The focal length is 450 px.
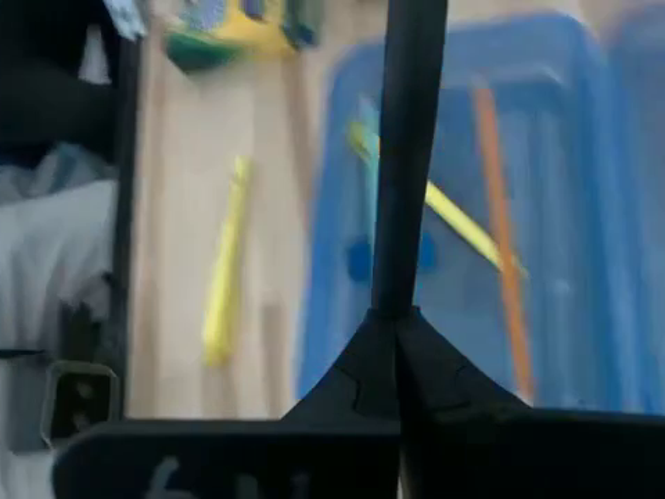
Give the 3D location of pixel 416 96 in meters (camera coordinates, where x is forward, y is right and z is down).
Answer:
(0.078, 0.015, -0.027)

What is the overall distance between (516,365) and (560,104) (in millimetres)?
146

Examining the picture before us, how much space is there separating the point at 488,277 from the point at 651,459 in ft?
0.678

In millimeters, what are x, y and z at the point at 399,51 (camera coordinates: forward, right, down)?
(76, 11, -34)

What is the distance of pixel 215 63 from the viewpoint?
0.344 metres

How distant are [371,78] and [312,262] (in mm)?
125

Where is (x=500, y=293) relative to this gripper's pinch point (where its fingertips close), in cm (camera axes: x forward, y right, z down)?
(11.9, 7.4, 0.3)

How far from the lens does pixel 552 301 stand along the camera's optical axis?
0.219 metres

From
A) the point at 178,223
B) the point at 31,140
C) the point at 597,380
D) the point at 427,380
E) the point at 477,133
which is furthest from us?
the point at 31,140

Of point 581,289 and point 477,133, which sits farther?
point 477,133

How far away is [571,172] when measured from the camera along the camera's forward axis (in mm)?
236

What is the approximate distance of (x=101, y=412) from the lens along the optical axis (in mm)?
262

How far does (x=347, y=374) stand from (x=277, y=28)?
0.299 metres

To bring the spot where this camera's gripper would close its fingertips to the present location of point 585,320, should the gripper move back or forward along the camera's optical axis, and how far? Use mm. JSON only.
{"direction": "forward", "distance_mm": 102}

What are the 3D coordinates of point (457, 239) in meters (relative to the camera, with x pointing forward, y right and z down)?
(0.245, 0.068, -0.006)

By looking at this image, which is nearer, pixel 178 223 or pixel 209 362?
pixel 209 362

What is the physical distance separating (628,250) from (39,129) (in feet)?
3.248

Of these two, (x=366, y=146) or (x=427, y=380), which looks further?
(x=366, y=146)

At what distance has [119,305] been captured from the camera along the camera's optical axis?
1.003 ft

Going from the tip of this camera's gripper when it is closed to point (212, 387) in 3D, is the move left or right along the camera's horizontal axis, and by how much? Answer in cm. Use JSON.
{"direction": "left", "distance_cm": 8.2}

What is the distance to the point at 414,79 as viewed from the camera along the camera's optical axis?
0.253 ft

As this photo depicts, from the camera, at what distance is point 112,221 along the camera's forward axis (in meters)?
0.334

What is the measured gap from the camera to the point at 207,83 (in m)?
0.350

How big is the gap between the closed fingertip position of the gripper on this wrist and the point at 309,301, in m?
0.156

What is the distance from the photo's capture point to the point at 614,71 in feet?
0.794

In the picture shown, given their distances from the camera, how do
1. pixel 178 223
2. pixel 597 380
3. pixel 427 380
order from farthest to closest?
pixel 178 223, pixel 597 380, pixel 427 380
